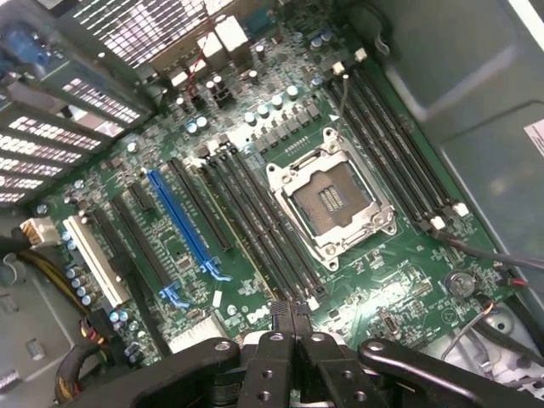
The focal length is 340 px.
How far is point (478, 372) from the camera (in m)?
0.28
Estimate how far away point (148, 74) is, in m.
0.27
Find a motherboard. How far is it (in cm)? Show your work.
Position in the image: (286, 180)
Edges: (117, 329), (424, 137)
Size in pixels = sqrt((424 - 117)^2 + (329 - 137)^2) = 362 px
Actual size ≈ 30.5 cm
Depth = focal length * actual size / size in pixels = 340 * 30.5 / 362 = 28.6 cm
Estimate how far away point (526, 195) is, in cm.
20.4
